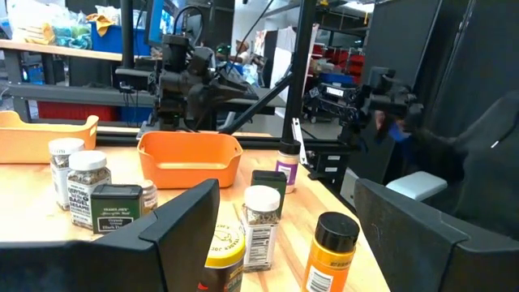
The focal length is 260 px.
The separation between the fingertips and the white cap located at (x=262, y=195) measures 214 mm.
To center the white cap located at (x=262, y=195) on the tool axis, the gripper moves 10 mm left and 108 mm down.
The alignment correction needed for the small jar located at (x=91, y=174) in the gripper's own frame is 251 mm left and 105 mm down.
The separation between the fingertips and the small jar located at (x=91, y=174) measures 360 mm.
